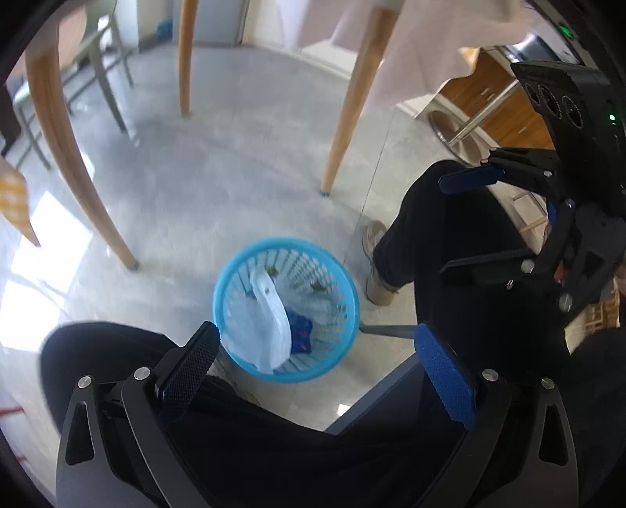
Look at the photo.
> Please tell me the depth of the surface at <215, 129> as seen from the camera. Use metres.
0.772
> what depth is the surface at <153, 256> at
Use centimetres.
59.4
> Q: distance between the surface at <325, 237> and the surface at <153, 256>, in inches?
21.4
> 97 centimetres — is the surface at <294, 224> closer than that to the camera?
yes
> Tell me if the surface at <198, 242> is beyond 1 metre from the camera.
no
